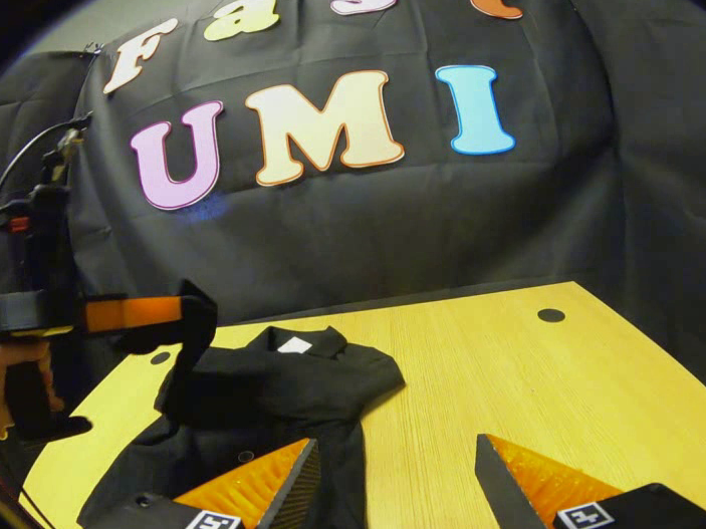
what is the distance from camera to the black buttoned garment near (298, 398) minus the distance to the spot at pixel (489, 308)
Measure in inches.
-9 inches.
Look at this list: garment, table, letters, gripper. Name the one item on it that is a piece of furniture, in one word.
Table
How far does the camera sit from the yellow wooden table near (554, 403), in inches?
12 inches.
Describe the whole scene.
A black garment lies on a light yellow wooden table in front of a black cloth backdrop decorated with colorful letters. Two orange and black gripper fingers reach in from the bottom edge, and another orange and black gripper device is on the left with part of a hand visible.
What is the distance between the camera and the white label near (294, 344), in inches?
23 inches.
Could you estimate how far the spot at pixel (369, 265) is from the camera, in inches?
32 inches.
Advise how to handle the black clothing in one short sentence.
Grip the fabric gently by its edges and lift it slowly to avoid creasing it.
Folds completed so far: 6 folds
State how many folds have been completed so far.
6 folds
